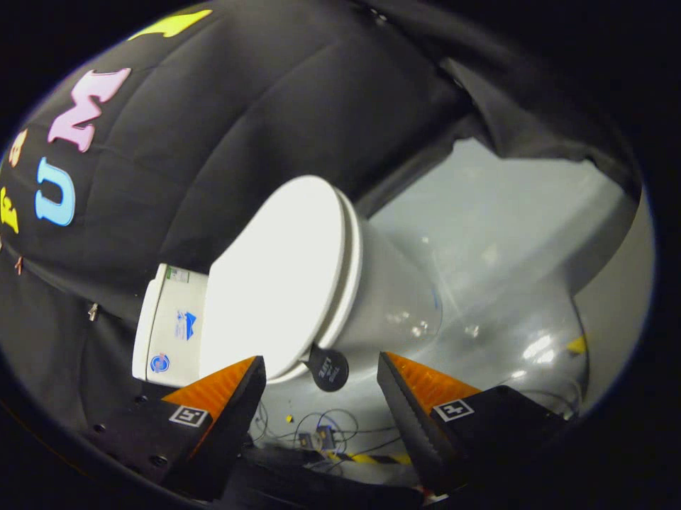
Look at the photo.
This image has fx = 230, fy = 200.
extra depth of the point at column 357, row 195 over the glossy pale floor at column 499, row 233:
33.5 centimetres.
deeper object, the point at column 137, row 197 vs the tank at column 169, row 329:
The point at column 137, row 197.
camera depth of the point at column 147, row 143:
40.1 centimetres.
